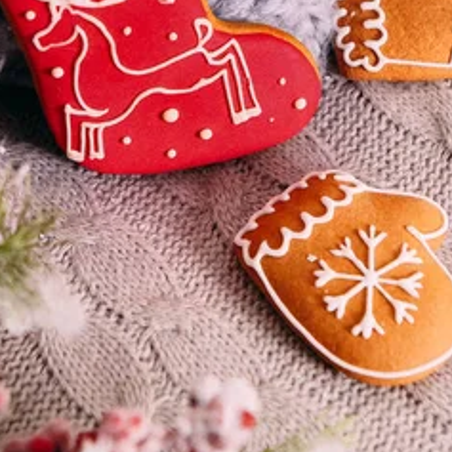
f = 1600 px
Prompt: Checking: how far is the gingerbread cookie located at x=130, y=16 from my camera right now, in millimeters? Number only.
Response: 567

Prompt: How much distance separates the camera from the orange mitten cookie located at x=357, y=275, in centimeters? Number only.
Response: 56.3

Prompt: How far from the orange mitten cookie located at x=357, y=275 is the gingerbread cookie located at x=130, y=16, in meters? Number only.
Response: 0.122

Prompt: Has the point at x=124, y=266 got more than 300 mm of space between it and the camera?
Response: Yes

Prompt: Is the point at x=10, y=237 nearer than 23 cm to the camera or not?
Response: No

